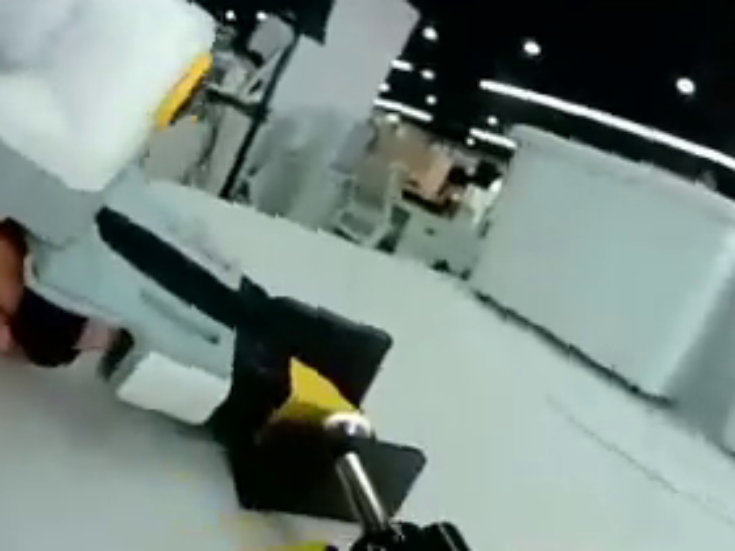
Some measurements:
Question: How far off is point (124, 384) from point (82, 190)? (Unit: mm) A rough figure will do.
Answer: 54

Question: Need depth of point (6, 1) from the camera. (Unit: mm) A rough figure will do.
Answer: 86

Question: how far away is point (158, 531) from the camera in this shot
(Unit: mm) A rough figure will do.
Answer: 131

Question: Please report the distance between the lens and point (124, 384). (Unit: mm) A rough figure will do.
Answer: 141

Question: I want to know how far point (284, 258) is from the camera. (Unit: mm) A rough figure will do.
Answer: 528

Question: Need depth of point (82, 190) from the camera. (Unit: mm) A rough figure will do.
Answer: 119

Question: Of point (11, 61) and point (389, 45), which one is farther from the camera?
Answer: point (389, 45)

